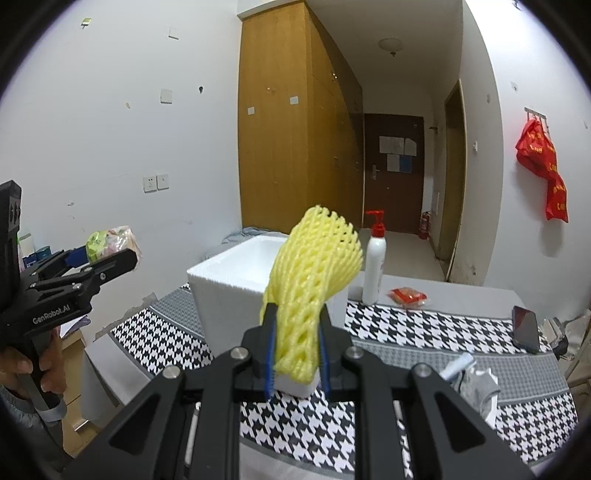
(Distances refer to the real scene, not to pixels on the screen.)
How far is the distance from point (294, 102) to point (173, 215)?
1.099 m

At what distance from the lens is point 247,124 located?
1521 millimetres

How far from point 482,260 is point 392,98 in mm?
3232

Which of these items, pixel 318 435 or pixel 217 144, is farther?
pixel 217 144

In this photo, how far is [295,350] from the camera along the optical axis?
0.323 feet

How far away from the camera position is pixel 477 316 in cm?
37.2

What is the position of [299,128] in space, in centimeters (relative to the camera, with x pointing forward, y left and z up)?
(138.4, -2.1, 83.9)

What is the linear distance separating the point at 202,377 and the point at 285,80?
5.768ft

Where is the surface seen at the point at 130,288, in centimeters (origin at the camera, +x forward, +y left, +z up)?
(97.7, 89.6, -19.9)

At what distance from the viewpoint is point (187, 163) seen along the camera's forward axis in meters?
1.216

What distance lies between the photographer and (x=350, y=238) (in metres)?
0.148

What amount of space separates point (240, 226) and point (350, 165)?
167.8 centimetres

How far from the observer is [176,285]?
128.5 cm

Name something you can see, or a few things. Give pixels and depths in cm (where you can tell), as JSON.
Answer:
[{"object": "black-and-white houndstooth tablecloth", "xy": [425, 325], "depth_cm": 38.0}, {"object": "small red packet", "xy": [408, 297], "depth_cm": 44.3}, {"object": "dark phone", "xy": [526, 329]}, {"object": "white pump bottle", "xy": [374, 270], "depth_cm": 43.6}, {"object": "yellow foam net sleeve", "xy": [314, 273]}]

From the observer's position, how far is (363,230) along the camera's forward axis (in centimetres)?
371.4

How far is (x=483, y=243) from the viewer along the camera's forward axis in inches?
45.46

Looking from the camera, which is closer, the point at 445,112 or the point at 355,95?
the point at 445,112

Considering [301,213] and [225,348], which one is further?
[301,213]
